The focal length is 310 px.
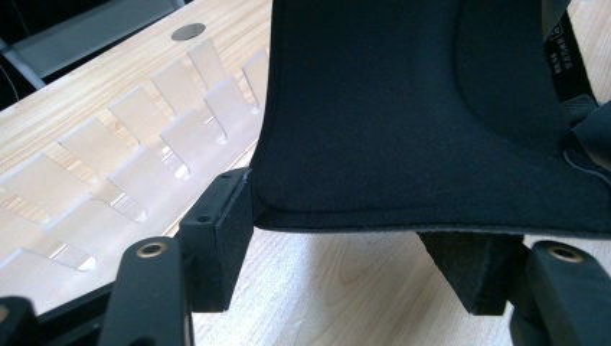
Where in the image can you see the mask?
(434,108)

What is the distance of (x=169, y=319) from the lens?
0.052 meters

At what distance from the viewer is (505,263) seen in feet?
0.261

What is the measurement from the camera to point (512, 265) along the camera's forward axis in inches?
3.12
